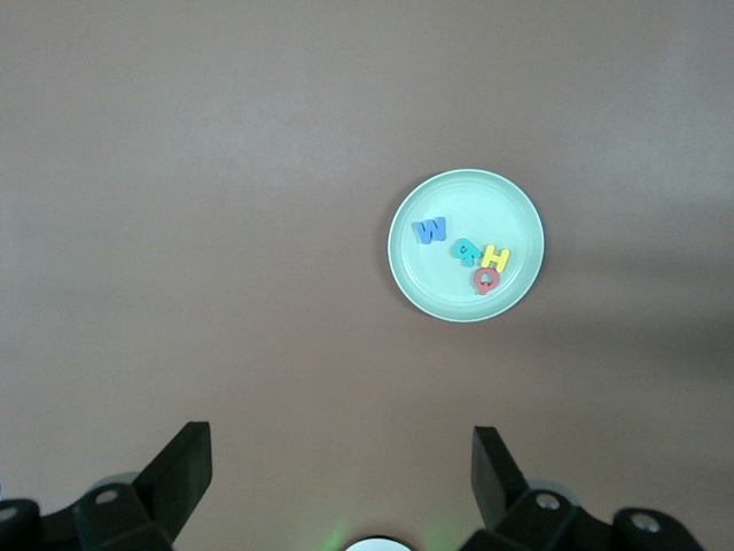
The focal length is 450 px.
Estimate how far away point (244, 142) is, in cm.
60.1
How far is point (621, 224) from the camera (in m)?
0.577
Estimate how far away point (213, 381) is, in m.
0.678
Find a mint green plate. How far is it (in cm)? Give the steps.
Location: (485, 211)
Edges: (410, 301), (521, 190)
Size in the image = √((521 − 410)² + (301 − 190)²) = 157 px
True size ≈ 20.0 cm
Distance from the camera = focal length × true size ÷ size in the image = 450 × 20.0 ÷ 157 = 57.3 cm
